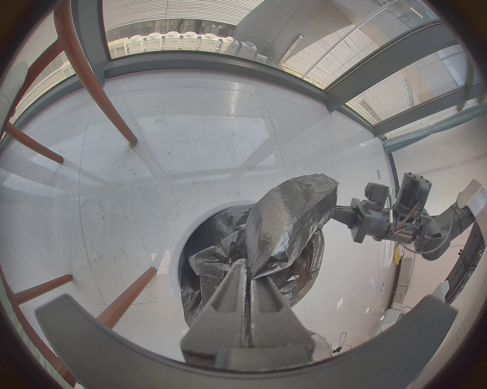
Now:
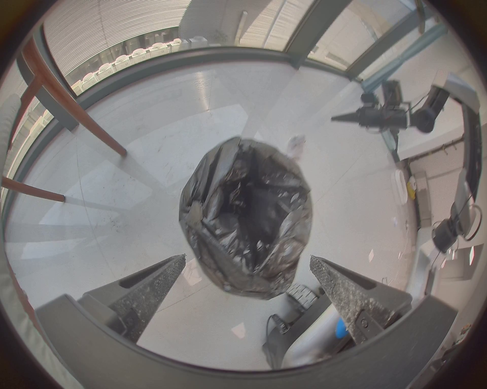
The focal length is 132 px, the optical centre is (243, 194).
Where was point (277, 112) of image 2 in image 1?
[297, 150]
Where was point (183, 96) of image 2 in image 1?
[212, 103]
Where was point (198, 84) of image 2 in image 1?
[232, 95]
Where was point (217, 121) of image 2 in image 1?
[236, 142]
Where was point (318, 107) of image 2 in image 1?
[337, 155]
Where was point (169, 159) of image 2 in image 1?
[176, 165]
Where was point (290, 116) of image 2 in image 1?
[307, 158]
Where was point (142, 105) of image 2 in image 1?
[168, 97]
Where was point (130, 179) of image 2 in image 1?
[131, 171]
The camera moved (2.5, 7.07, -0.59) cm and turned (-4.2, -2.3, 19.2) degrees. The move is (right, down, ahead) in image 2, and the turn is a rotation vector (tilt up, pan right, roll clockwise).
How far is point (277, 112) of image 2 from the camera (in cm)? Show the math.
Same point in image 1: (297, 150)
Lens distortion: too large to triangulate
Estimated depth ≈ 57.8 cm
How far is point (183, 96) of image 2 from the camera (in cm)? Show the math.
Same point in image 1: (212, 103)
Lens distortion: too large to triangulate
Estimated depth ≈ 45.0 cm
